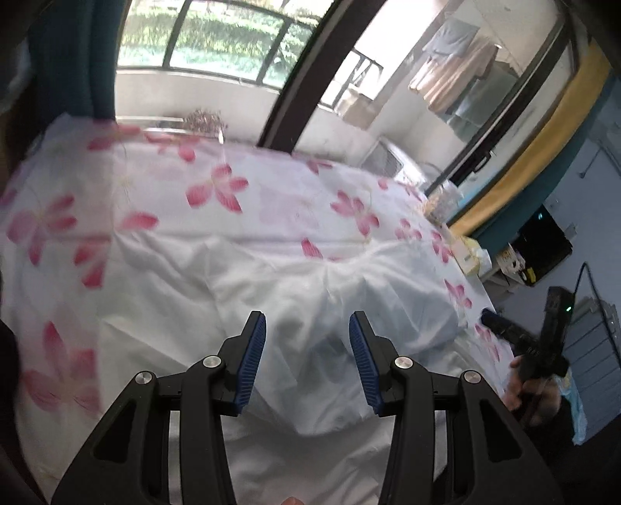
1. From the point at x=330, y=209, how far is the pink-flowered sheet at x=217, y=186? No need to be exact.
roughly 0.19 m
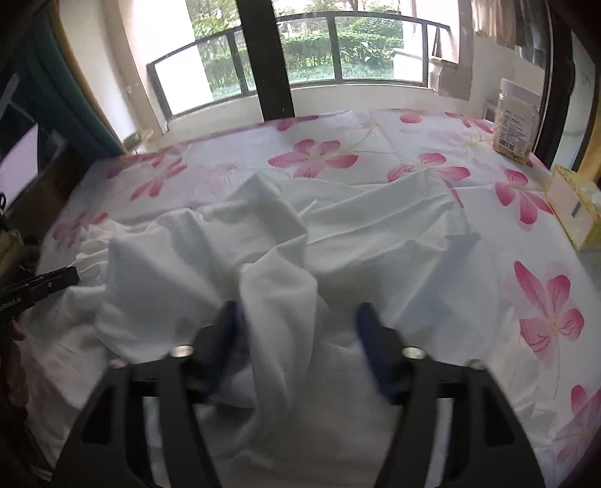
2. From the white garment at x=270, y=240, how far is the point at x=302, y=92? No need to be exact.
roughly 1.74 m
